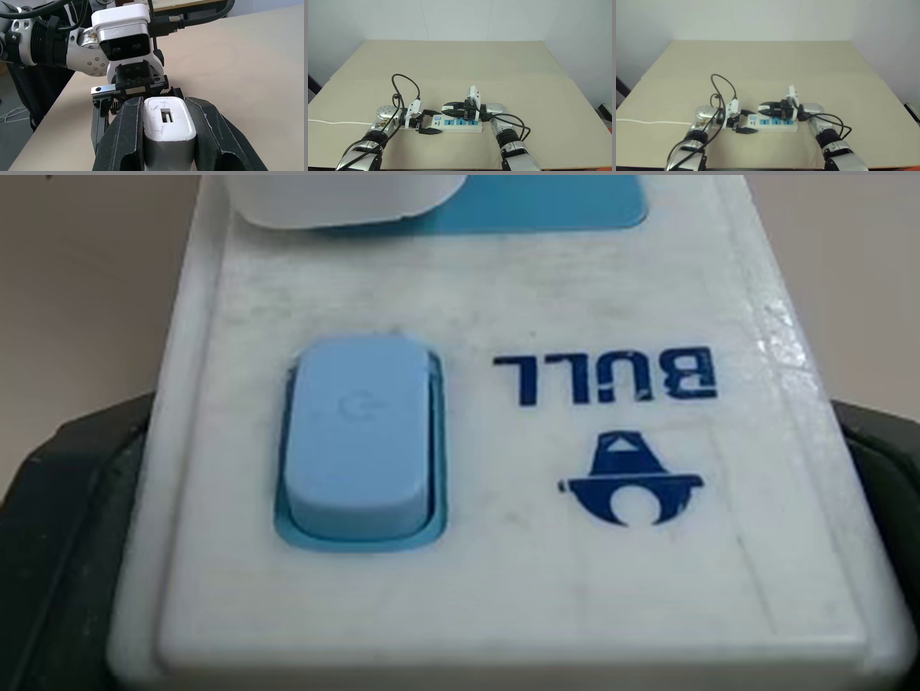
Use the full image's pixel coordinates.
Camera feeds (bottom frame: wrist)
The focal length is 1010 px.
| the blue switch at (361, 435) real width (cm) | 1.2 |
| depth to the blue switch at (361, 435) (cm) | 7.6 |
